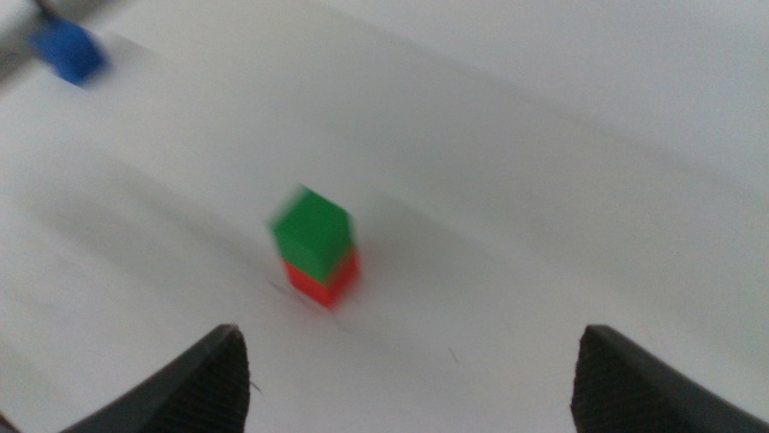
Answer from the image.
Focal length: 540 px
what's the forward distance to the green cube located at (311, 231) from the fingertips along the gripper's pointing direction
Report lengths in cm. 31.7 cm
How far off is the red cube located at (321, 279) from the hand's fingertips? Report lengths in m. 0.361 m
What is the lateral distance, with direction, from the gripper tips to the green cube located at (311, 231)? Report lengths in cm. 6.6 cm to the left
